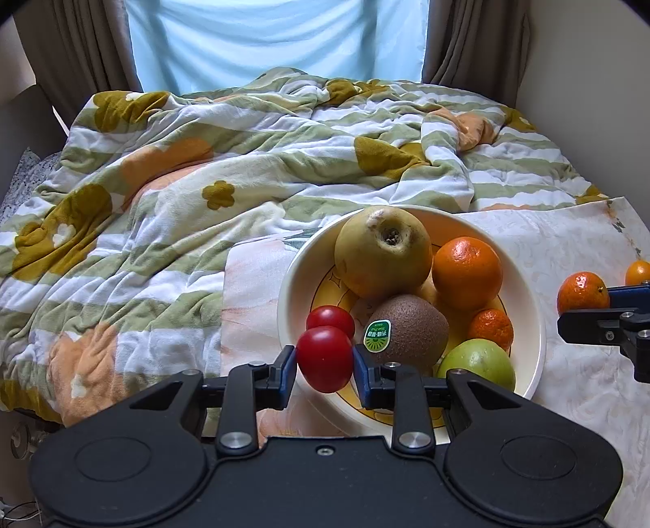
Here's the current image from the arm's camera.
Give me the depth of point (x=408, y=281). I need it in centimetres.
That's 19 cm.
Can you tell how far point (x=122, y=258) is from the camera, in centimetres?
It's 52 cm away.
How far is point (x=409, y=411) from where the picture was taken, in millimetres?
Somewhere near 75 mm.
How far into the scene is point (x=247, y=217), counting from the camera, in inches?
Roughly 21 in from the viewpoint.
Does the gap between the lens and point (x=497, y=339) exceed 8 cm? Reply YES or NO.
YES
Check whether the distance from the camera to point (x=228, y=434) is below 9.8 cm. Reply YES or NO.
YES
